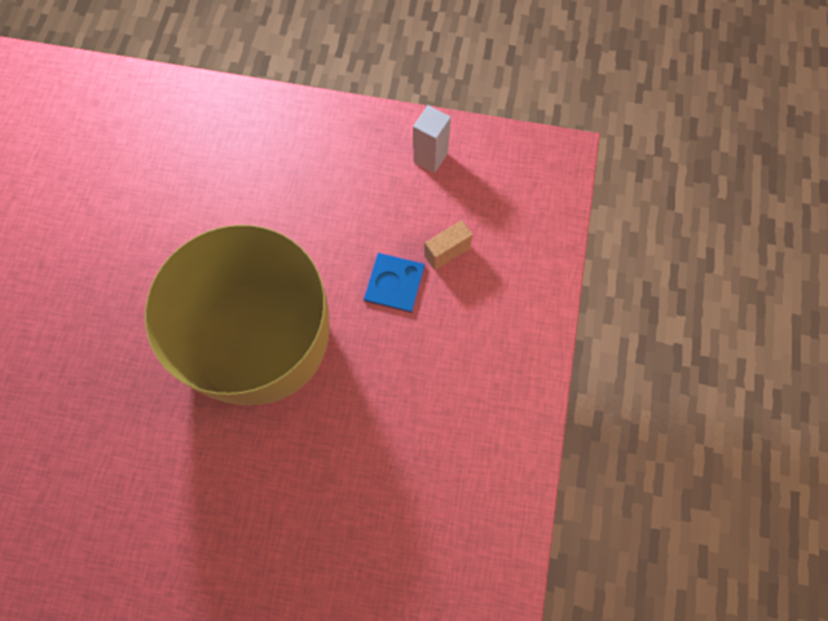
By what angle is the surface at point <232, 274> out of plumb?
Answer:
Approx. 12 deg.
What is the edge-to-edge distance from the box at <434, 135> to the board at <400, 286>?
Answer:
Approx. 141 millimetres.
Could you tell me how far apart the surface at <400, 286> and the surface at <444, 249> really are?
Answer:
Approx. 79 millimetres.
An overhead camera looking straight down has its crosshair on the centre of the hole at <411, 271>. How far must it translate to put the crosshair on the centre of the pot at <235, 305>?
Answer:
Approx. 219 millimetres.
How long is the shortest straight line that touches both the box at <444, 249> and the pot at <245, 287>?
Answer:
Approx. 151 millimetres.
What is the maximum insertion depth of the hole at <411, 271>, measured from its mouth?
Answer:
Approx. 5 millimetres.
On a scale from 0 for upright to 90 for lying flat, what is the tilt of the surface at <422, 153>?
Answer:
Approx. 0 deg.
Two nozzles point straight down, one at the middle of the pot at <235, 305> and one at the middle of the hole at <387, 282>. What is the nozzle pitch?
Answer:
Approx. 184 millimetres.
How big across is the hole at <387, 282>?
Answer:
Approx. 34 millimetres.
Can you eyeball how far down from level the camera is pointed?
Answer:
Approx. 71 deg.
